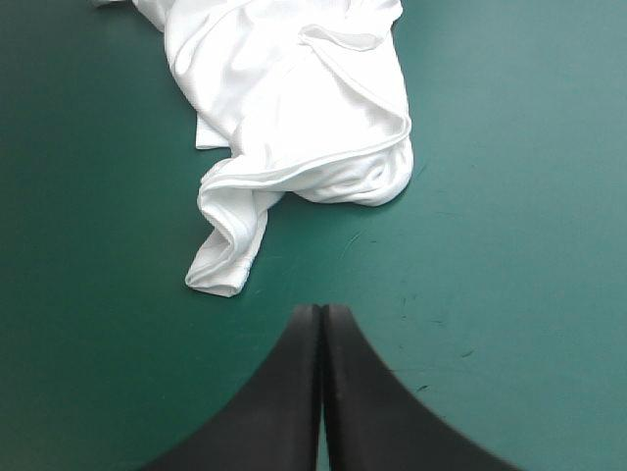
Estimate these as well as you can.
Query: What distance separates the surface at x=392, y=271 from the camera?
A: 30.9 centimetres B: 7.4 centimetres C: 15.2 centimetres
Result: A
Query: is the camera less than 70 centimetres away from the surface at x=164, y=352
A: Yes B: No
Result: A
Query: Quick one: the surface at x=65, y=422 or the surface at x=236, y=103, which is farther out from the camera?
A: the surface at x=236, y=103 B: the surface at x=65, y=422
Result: A
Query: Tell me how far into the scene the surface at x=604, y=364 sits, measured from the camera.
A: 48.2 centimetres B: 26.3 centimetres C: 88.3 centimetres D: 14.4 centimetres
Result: B
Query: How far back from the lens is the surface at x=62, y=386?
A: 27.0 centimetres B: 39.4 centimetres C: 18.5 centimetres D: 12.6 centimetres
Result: A
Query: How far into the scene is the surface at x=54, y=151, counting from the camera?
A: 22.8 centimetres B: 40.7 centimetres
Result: B
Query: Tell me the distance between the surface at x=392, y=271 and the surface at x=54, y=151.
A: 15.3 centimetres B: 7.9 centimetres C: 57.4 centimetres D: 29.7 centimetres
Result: D
